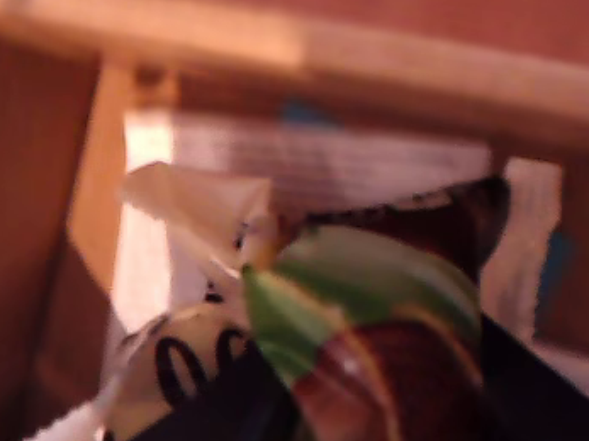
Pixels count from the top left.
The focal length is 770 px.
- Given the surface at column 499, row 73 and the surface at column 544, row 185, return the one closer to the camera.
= surface at column 499, row 73
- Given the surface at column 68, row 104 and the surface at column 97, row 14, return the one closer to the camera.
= surface at column 97, row 14
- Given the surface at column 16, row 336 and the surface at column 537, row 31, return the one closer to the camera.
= surface at column 537, row 31
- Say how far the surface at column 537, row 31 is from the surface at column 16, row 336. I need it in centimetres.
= 12.5
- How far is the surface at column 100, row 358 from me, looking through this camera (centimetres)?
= 17.4
